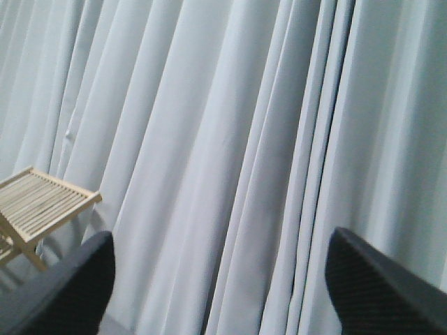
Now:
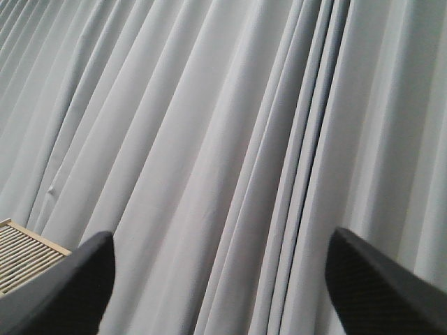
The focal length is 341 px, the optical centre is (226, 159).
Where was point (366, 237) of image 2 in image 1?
[406, 147]
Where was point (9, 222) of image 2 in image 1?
[31, 170]
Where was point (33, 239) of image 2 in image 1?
[55, 183]
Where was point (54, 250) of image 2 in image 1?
[77, 192]
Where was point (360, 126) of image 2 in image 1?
[397, 23]
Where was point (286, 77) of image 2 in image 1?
out of view
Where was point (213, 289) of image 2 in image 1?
[238, 216]
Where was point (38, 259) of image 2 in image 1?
[62, 202]
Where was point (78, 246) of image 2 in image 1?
[100, 186]
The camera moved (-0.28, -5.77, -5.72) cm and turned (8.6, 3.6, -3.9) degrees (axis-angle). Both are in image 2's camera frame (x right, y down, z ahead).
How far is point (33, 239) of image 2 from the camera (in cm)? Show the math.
Same point in image 1: (55, 183)
Lens distortion: small
Without the rotation = (55, 183) rotated by (-8.6, -3.6, 3.9) degrees = (20, 224)
Disparity in y = 224 - 239 = -15 px
Pixels from centre = 224 - 159 = 65 px
Depth = (focal length * move down - pixels from centre * move ahead) / disparity = (341 * (-5.77) - 65 * (-5.72)) / (-15) = (-1967.57 - (-371.8)) / (-15) = -1595.77 / (-15) = 106.4 cm
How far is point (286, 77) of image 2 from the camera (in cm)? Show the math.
Same point in image 1: out of view, so can't triangulate
Estimated depth: about 78.3 cm
